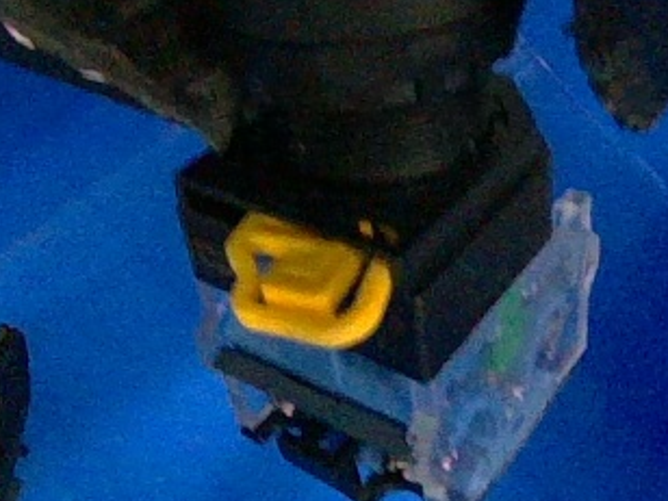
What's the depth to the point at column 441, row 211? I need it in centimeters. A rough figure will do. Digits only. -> 9
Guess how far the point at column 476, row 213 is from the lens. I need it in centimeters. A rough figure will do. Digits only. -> 10
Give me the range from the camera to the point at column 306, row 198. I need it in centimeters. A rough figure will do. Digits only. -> 10
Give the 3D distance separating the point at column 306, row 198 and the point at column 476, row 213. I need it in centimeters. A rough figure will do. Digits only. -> 2
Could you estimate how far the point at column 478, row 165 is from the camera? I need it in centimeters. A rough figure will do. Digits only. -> 10
